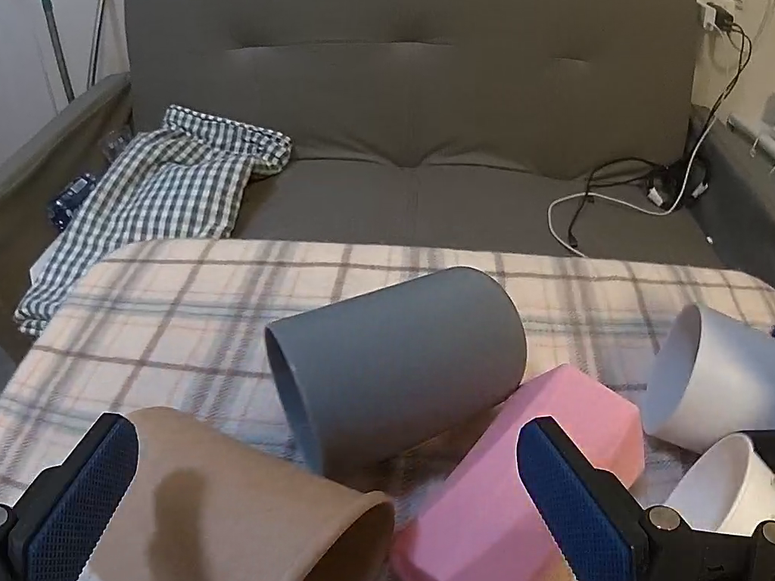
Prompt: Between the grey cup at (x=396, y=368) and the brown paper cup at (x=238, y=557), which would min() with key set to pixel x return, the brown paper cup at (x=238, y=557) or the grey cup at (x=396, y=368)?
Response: The brown paper cup.

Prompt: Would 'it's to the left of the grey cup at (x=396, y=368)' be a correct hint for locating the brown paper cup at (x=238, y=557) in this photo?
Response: Yes.

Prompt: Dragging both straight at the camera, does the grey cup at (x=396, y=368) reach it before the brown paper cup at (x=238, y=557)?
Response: No.

